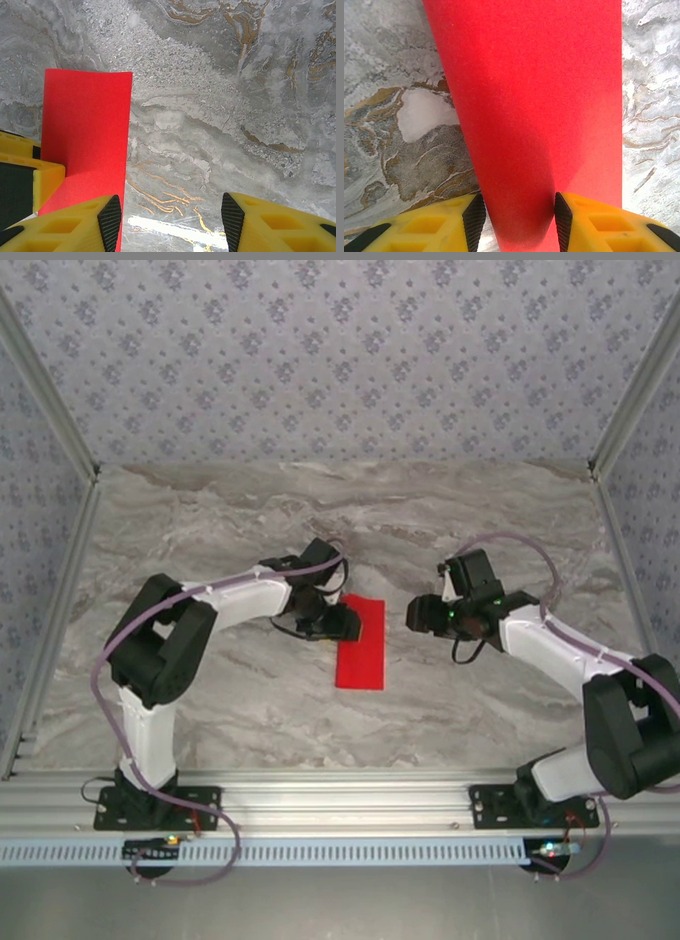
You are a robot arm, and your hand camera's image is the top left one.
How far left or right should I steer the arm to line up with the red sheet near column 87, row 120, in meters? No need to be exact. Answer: 0.08 m left
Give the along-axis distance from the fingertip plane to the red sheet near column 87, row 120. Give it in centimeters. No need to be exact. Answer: roughly 10 cm
